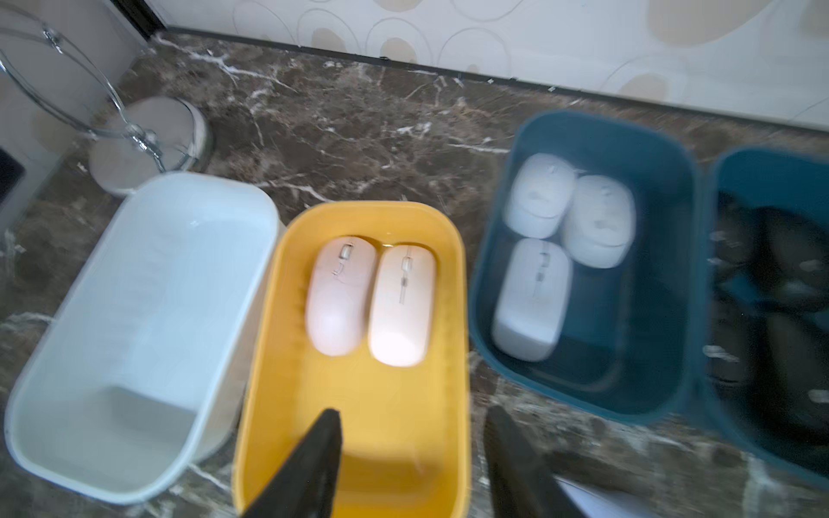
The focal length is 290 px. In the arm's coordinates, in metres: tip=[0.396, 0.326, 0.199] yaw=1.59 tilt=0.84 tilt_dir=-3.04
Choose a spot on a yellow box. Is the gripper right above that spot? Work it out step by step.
Yellow box: pixel (404, 409)
Spot straight below the gripper: (432, 394)
Offset right in the picture ≈ -0.026 m
Offset up in the picture ≈ -0.011 m
Picture right, in the arm's axes = (cos(yaw), sin(yaw)) = (cos(1.59), sin(1.59)) = (-0.019, 1.000)
Picture up, in the arm's axes = (-sin(yaw), cos(yaw)) = (-1.000, -0.019)
Move = offset right · picture right + offset up · picture up = -0.026 · (-0.019, 1.000) + (-0.011) · (-1.000, -0.019) = (0.011, -0.026) m
Goal = tip + move = (0.396, 0.326) + (0.011, -0.026) = (0.407, 0.300) m
Length of the move = √(0.011² + (-0.026)²) = 0.028 m
Lined up (within 0.02 m)? 0.028 ≥ 0.02, so no
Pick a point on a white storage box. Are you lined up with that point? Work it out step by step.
White storage box: pixel (125, 402)
Spot straight below the gripper: (432, 394)
Offset right in the picture ≈ -0.302 m
Offset up in the picture ≈ -0.010 m
Picture right, in the arm's axes = (cos(yaw), sin(yaw)) = (cos(1.59), sin(1.59)) = (-0.019, 1.000)
Picture up, in the arm's axes = (-sin(yaw), cos(yaw)) = (-1.000, -0.019)
Move = offset right · picture right + offset up · picture up = -0.302 · (-0.019, 1.000) + (-0.010) · (-1.000, -0.019) = (0.016, -0.302) m
Goal = tip + move = (0.396, 0.326) + (0.016, -0.302) = (0.412, 0.024) m
Length of the move = √(0.016² + (-0.302)²) = 0.302 m
Lined up (within 0.02 m)? 0.302 ≥ 0.02, so no
